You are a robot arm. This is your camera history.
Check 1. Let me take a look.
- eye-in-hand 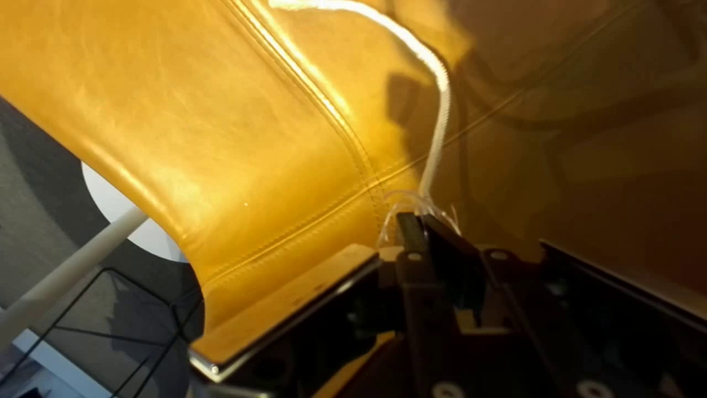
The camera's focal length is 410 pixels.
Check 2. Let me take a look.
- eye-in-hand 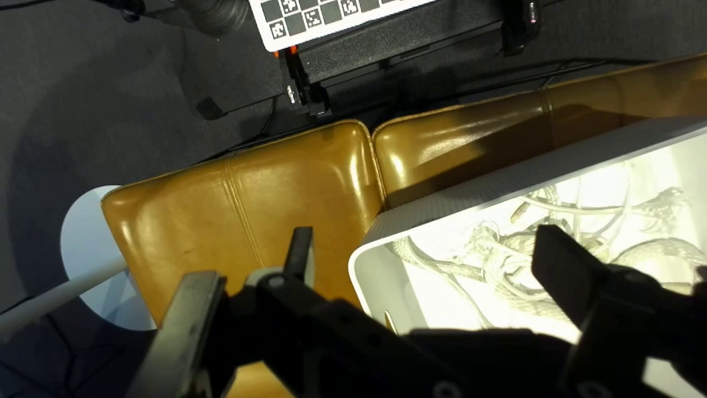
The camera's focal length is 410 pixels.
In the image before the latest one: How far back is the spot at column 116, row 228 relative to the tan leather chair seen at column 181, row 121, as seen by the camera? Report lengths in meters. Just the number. 0.806
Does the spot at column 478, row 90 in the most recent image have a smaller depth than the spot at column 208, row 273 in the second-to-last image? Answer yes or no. no
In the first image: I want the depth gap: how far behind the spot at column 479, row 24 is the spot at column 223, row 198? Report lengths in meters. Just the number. 0.116
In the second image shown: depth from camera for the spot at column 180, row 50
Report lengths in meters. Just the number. 0.524
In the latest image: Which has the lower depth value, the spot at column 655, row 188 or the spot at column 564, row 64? spot at column 655, row 188
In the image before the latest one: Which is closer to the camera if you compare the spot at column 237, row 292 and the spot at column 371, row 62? spot at column 371, row 62
